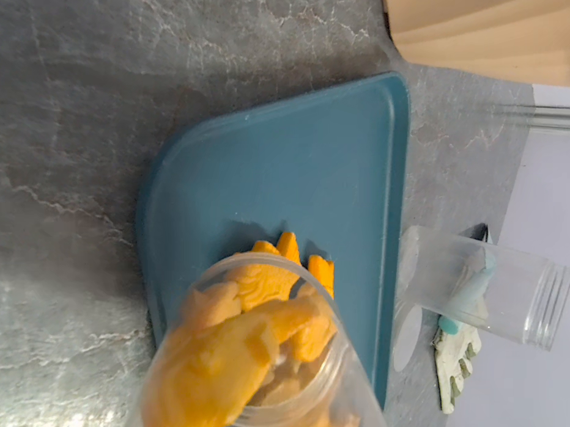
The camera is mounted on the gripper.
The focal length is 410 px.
Prompt: Distance of the tray at column 320, row 174 from camera < 0.1 m? Write 1 for yes and 0 for no.
Response: 0

Prompt: How far is the spot at column 381, row 122 from where the picture was taken in meters?
Response: 0.286

Prompt: is the spot at column 93, row 63 nearer to camera compared to the spot at column 503, row 11
Write 1 for yes and 0 for no.
Response: 1

Prompt: Work out how far the spot at column 567, row 313 is from the camera's viewpoint. [meters]
Response: 0.762

Prompt: How much is the distance from the spot at column 93, row 63 to the tray at column 320, row 174 in meters?
Response: 0.140

Prompt: Quick one: the spot at column 155, row 405 or the spot at column 452, row 366, which is farther out from the camera?
Response: spot at column 452, row 366

Prompt: Find the distance between the spot at column 381, row 122 and the spot at column 503, row 11. [meters]
Response: 0.088

